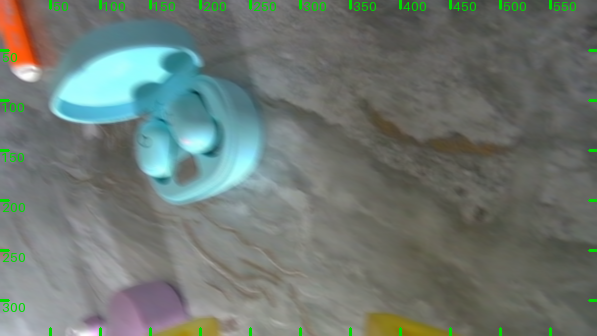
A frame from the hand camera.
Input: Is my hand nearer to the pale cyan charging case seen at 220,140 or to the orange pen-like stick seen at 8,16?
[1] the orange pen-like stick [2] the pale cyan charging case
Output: 2
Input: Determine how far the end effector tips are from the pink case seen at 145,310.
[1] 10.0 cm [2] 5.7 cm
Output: 1
